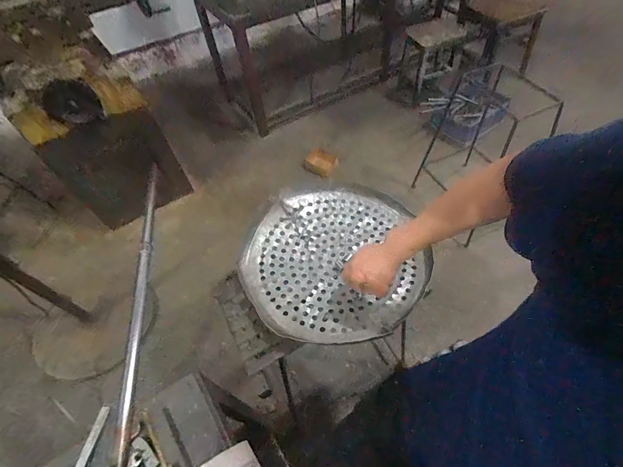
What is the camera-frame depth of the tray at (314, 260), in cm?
69.4
